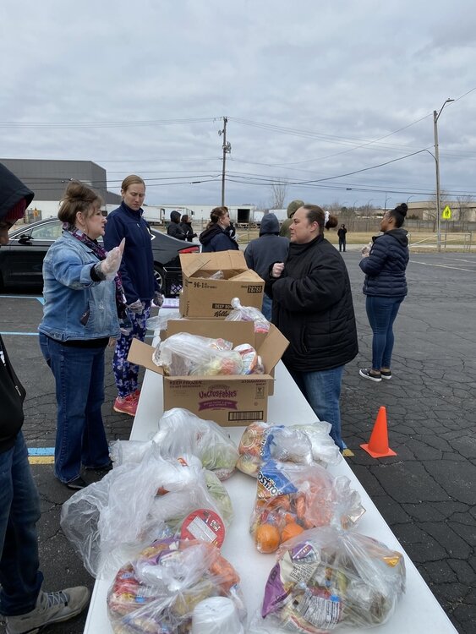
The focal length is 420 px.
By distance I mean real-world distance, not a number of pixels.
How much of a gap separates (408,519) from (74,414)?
7.04 feet

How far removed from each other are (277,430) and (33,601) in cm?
123

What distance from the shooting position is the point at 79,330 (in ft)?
7.64

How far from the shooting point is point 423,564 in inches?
89.6

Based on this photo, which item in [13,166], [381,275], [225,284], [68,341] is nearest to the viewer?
[68,341]

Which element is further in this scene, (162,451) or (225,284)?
(225,284)

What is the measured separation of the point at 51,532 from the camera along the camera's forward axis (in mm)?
2404

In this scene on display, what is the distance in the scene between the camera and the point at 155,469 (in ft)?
4.44

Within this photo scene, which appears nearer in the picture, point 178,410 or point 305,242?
point 178,410

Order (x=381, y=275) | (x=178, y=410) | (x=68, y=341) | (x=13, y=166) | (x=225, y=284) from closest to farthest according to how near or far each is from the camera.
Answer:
1. (x=178, y=410)
2. (x=68, y=341)
3. (x=225, y=284)
4. (x=381, y=275)
5. (x=13, y=166)

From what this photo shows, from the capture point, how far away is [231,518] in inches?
54.7

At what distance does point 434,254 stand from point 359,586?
87.3 feet

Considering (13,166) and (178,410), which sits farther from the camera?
(13,166)

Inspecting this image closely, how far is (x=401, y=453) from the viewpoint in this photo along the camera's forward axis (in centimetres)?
337

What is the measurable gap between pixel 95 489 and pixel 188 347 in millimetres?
789

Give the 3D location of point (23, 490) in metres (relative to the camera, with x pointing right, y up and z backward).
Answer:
(-0.83, -0.67, -1.62)

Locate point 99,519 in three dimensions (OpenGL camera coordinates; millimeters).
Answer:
(-440, -642, -1331)

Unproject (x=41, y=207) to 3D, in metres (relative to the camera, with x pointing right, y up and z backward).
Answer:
(-26.83, 14.98, -57.44)

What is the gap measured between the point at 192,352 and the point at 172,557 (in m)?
1.08

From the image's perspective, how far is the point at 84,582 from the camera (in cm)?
209

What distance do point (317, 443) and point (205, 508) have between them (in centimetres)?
56

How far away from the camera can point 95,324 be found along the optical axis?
2.38 metres

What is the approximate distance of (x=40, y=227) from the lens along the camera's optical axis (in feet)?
27.9
